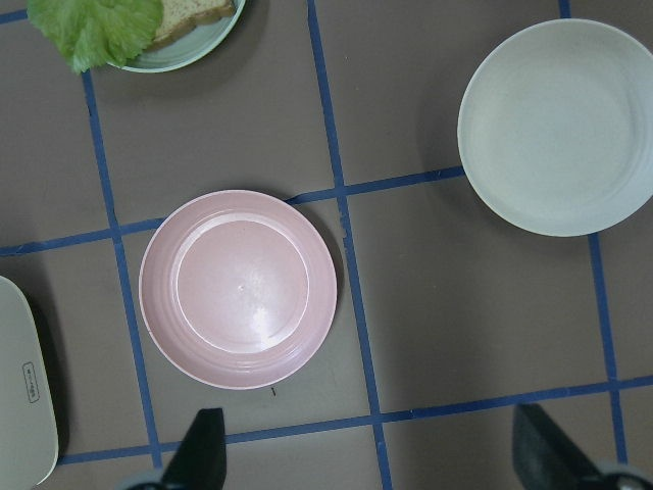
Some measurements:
1. Along the viewing direction, how far away is the spot at pixel x=90, y=305? [meters]
0.509 m
2. Estimate depth: the spot at pixel x=299, y=352. [meters]
0.489 m
3. From the camera, how far is the spot at pixel x=349, y=347? [meters]
0.494 m
4. Estimate, in the real 3D scene, the distance from the spot at pixel x=253, y=406 to the spot at pixel x=90, y=305. [meters]
0.206 m
